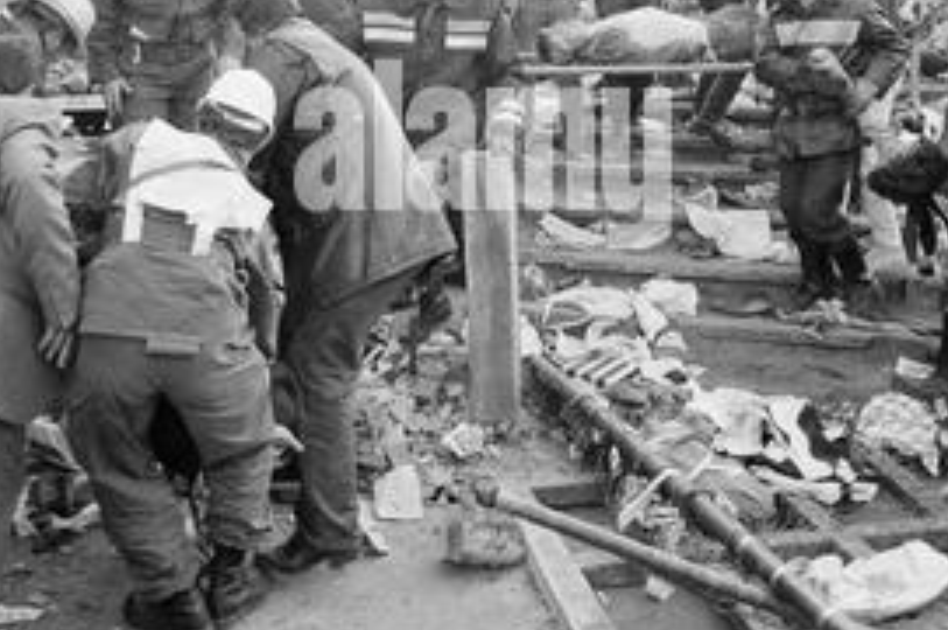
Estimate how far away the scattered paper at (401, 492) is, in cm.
500.8
